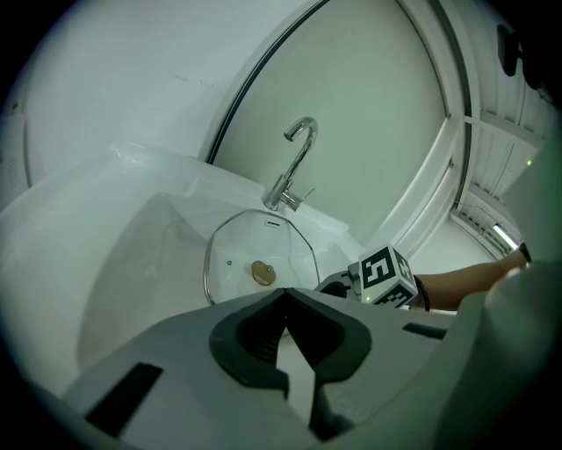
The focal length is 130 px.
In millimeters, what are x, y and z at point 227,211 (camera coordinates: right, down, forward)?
(-137, -32, 318)

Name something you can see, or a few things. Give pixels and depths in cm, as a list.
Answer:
- lid (242,254): 38.3 cm

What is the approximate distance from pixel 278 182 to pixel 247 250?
0.735 ft

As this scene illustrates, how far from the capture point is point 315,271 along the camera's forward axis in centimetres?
50.6

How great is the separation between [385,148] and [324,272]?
2.892ft

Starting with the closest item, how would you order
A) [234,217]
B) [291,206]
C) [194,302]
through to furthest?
[194,302] < [234,217] < [291,206]

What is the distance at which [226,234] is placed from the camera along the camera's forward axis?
33.8 cm

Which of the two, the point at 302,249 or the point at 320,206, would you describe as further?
the point at 320,206

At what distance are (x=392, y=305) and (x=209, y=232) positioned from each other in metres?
0.394

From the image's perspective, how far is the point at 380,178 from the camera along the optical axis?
82.4 cm

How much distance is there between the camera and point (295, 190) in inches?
25.53

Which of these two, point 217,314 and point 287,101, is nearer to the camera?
point 217,314

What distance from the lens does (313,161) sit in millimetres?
591

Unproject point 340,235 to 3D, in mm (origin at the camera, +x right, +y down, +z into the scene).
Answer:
(301, 62, 656)

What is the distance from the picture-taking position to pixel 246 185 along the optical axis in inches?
15.72

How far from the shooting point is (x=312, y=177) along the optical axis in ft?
2.093

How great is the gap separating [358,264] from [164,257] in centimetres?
37.5

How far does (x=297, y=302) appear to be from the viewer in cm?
8.5
